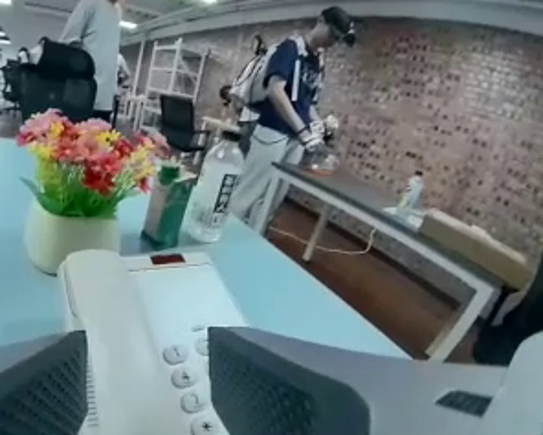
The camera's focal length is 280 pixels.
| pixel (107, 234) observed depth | 27.9 centimeters |
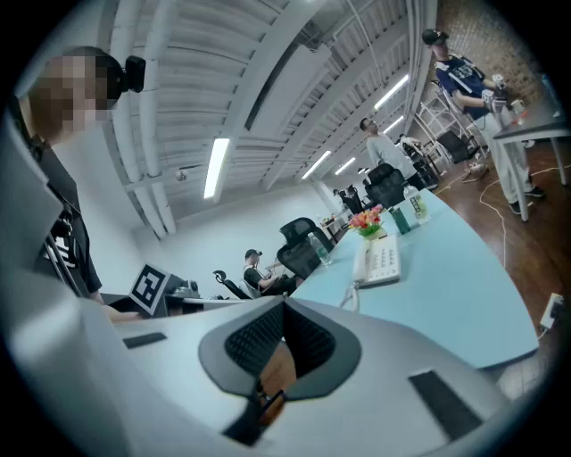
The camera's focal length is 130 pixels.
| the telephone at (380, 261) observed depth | 39.1 centimeters |
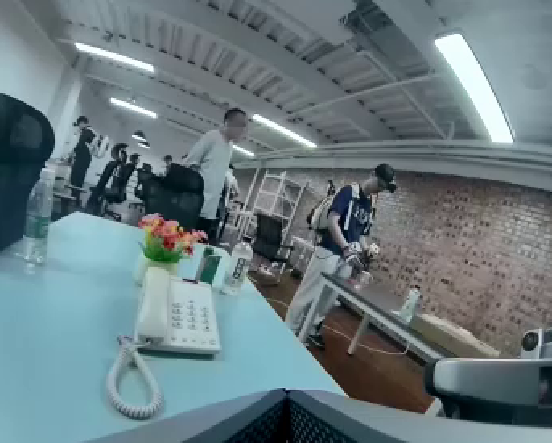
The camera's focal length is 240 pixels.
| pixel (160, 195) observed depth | 158.2 centimeters |
